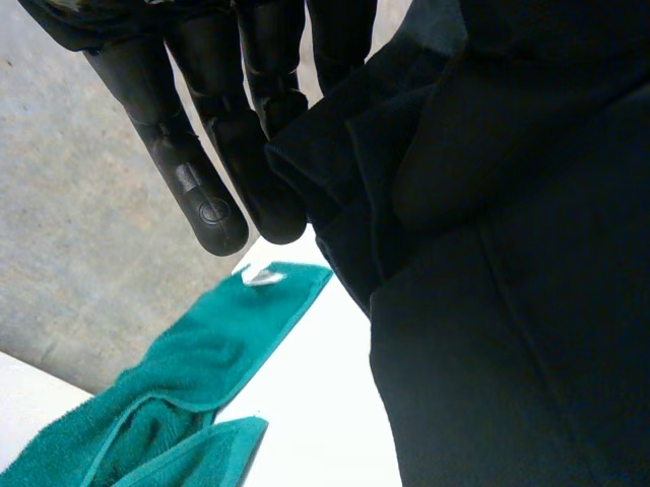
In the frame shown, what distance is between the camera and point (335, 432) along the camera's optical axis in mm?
209

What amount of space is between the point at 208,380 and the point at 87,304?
13.17 inches

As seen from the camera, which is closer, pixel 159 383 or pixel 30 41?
pixel 159 383

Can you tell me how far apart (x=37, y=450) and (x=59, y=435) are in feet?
0.054

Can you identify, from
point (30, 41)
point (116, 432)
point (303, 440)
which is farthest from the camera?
point (30, 41)

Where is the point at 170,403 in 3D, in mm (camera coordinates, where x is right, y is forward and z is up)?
(-125, 318, -126)

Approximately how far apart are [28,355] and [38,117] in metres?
0.329

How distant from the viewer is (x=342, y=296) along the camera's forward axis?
0.289 m

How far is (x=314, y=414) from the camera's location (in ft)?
0.761

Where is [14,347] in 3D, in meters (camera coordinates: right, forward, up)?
(-0.434, 0.551, -0.141)

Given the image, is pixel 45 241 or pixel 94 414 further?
pixel 45 241

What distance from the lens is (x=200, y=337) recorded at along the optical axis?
37.1 cm

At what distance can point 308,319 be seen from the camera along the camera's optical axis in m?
0.309

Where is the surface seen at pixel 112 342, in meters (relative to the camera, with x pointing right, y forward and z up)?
(-0.317, 0.588, -0.142)

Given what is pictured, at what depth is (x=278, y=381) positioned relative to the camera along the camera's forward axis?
0.286m

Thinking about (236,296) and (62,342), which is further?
(62,342)

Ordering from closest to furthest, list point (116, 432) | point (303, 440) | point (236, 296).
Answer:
point (303, 440), point (116, 432), point (236, 296)

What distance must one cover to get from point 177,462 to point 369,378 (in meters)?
0.157

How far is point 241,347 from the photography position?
13.63 inches

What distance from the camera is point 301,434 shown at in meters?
0.230

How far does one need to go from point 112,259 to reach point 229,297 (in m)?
0.281

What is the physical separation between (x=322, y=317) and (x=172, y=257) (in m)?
0.367

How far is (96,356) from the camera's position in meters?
0.587
